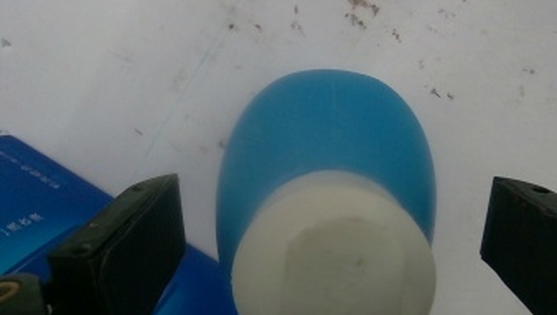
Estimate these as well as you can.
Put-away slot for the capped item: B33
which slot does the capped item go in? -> Slot B33
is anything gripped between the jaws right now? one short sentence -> No, the jaws are open and nothing is gripped between them.
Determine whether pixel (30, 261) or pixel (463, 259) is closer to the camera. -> pixel (30, 261)
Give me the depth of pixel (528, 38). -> 8.8 in
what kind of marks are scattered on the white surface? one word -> Specks
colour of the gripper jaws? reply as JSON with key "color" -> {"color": "black"}
